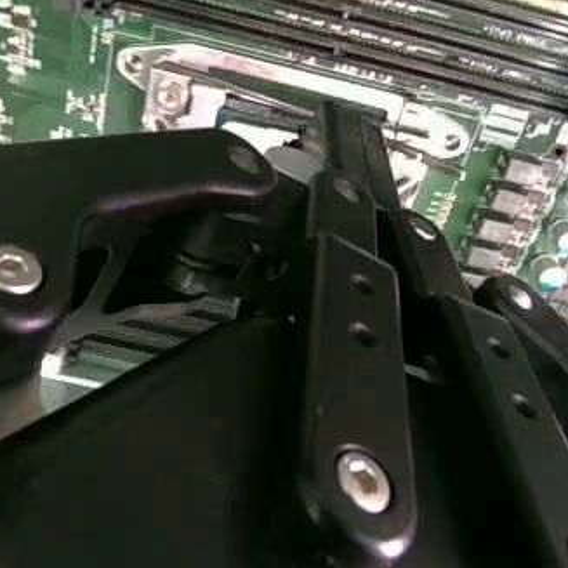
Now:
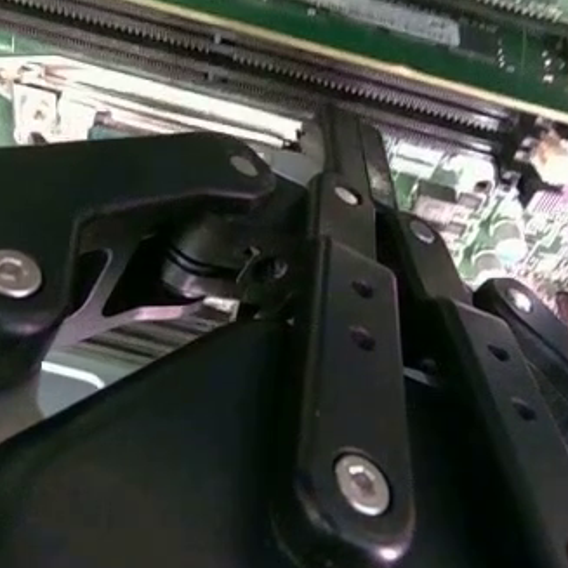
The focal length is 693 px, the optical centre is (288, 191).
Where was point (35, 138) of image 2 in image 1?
[158, 125]
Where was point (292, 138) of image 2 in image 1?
[396, 115]
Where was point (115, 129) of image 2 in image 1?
[237, 112]
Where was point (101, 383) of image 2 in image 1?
hidden
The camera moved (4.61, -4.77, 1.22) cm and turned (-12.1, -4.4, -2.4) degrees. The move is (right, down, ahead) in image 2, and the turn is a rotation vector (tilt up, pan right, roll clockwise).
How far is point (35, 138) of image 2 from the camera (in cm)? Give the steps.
Same point in image 1: (158, 125)
Lens distortion: small
With the camera's turn undone = (158, 125) rotated by (12.1, 4.4, 2.4) degrees = (214, -31)
Parallax in x = 214 - 35 = 179 px
Pixels from centre = 214 - 288 = -74 px
Depth = (focal length * move right - pixels from centre * move ahead) / parallax = (693 * 4.61 - (-74) * 1.22) / 179 = (3194.73 - (-90.28)) / 179 = 3285.01 / 179 = 18.4 cm
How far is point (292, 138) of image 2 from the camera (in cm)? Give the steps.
Same point in image 1: (396, 115)
Lens distortion: small
With the camera's turn undone = (396, 115) rotated by (12.1, 4.4, 2.4) degrees = (464, -35)
Parallax in y = -35 - 138 = -173 px
Pixels from centre = -35 - 191 = -226 px
Depth = (focal length * move down - pixels from centre * move ahead) / parallax = (693 * (-4.77) - (-226) * 1.22) / (-173) = (-3305.61 - (-275.72)) / (-173) = -3029.89 / (-173) = 17.5 cm
